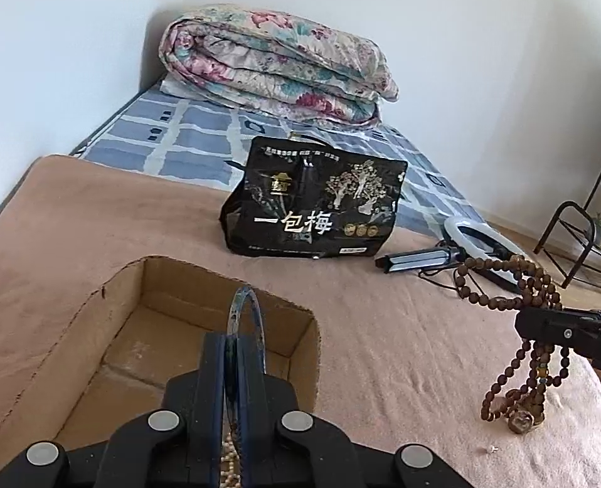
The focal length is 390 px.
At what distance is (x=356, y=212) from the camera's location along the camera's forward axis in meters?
0.525

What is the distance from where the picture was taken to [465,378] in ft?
1.383

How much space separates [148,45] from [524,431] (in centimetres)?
123.9

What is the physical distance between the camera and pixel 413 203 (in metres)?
0.907

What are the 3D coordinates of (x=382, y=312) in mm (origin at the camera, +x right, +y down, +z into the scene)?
(106, 85, 480)

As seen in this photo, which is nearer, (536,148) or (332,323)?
(332,323)

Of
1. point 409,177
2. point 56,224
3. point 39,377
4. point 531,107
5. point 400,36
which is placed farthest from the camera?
point 531,107

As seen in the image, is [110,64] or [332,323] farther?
[110,64]

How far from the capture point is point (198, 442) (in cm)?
7.1

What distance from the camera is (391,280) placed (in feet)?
1.807

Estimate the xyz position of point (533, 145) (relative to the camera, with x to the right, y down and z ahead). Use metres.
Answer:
(1.351, -0.543, 1.864)

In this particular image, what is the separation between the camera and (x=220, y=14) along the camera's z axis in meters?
0.944

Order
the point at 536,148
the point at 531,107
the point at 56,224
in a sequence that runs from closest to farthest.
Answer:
the point at 56,224 → the point at 531,107 → the point at 536,148

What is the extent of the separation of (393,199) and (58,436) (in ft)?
1.614

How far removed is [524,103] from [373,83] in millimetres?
1199

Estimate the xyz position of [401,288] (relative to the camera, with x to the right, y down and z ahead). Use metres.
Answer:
(0.146, 0.063, 0.540)

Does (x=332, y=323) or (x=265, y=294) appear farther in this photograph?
(x=332, y=323)

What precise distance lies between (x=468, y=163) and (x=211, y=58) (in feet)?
4.742

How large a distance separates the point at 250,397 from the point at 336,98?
3.932ft

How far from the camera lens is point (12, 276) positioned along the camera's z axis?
1.013ft

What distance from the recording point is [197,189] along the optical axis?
22.21 inches

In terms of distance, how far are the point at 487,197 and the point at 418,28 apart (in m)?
1.004

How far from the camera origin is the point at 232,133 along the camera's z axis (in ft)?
2.949
